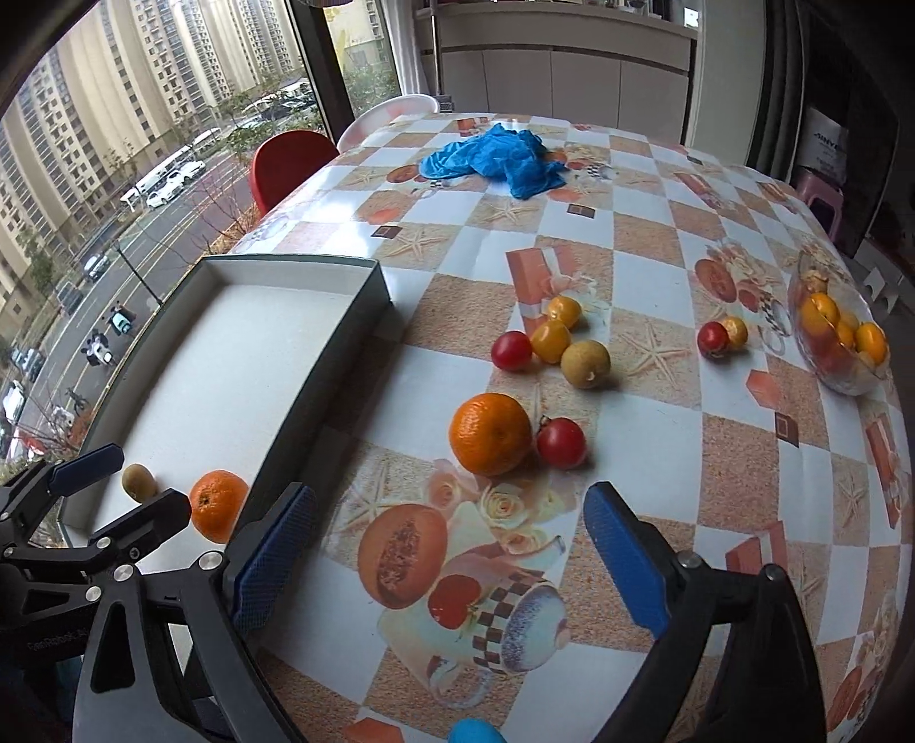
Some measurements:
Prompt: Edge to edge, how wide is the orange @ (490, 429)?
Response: approximately 0.036 m

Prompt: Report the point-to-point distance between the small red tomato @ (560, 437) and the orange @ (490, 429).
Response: approximately 0.034 m

